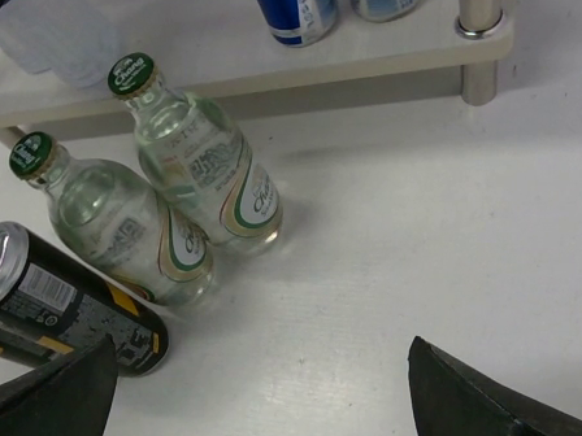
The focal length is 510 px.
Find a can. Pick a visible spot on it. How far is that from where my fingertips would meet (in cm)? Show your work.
Where the fingertips would meet: pixel (259, 354), depth ~ 14.9 cm
Can: pixel (14, 282), depth ~ 26.5 cm
Ahead = object depth - fingertip depth = 26.5 - 14.9 = 11.6 cm
Right of the fingertips ~ -13.2 cm
Down from the fingertips ~ -2.3 cm
Total distance = sqrt(ahead**2 + right**2 + down**2) = sqrt(11.6**2 + (-13.2)**2 + (-2.3)**2) = 17.7 cm
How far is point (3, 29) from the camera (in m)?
0.41
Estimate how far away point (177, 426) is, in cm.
36.1
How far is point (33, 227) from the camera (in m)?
0.49
